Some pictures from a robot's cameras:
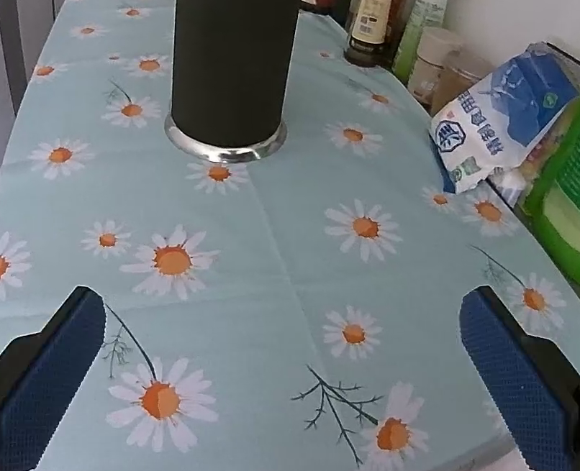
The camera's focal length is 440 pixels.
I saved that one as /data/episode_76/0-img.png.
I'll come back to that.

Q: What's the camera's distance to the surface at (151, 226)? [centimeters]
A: 32.5
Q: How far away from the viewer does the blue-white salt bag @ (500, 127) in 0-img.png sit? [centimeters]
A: 40.4
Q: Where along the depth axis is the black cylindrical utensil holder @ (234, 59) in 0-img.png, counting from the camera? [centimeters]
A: 32.7
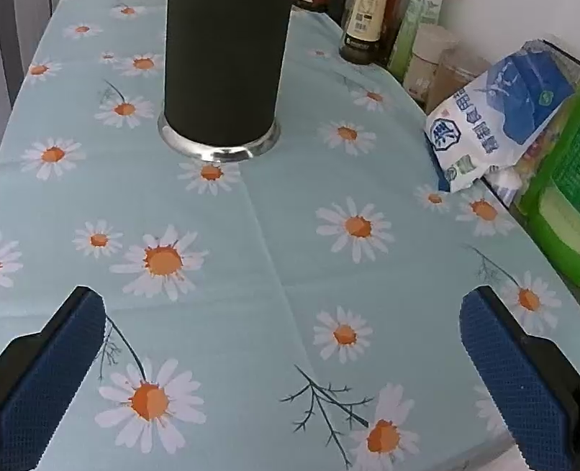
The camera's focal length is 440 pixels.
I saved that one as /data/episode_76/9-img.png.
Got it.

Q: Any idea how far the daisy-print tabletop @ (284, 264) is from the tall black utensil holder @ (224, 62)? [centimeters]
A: 16.2
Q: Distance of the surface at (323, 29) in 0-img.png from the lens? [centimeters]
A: 66.0
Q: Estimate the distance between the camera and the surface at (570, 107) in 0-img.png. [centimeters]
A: 33.5
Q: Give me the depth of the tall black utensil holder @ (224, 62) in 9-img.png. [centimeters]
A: 32.8
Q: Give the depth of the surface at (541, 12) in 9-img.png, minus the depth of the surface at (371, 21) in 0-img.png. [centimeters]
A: -15.9
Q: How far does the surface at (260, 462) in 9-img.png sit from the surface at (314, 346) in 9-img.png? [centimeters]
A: 8.5
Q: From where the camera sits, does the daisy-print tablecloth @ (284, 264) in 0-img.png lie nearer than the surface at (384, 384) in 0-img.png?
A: No
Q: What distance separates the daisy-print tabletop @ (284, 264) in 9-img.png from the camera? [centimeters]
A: 32.1
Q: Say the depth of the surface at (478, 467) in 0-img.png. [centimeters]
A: 24.5
